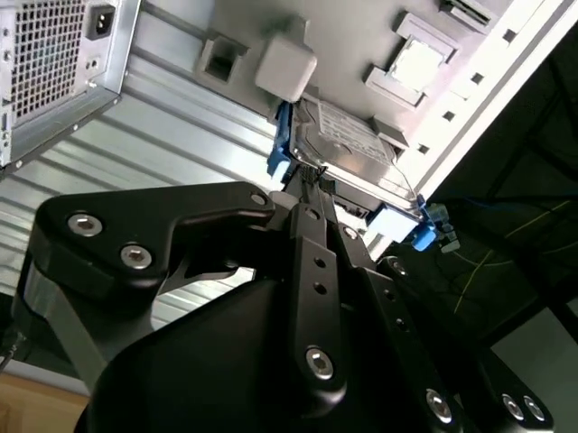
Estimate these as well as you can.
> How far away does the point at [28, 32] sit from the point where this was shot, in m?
~0.194 m
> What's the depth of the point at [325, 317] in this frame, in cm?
~7.6 cm
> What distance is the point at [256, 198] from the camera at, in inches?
~4.5 in
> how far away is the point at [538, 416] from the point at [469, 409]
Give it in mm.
~14 mm
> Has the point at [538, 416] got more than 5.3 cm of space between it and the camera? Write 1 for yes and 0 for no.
1
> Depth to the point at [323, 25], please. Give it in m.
~0.300 m
